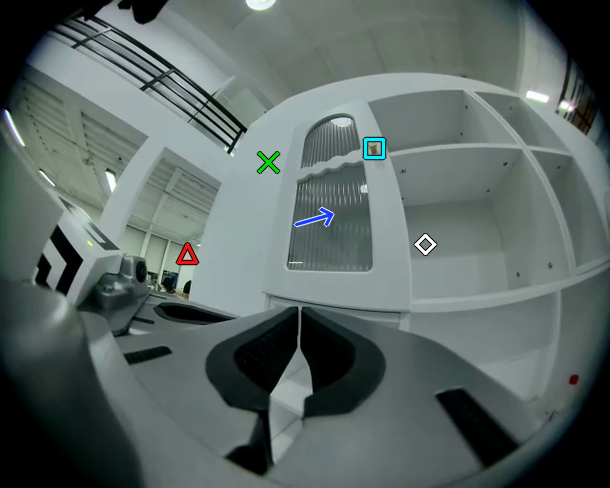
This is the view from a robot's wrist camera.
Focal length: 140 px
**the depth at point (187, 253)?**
Around 559.0cm.

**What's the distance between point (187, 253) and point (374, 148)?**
Around 773.4cm.

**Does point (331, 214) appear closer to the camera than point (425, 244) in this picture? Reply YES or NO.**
YES.

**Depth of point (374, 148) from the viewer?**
Around 26.6cm.

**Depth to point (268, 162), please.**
Around 106.2cm.

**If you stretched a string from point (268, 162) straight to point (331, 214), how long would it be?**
Around 101.4cm.

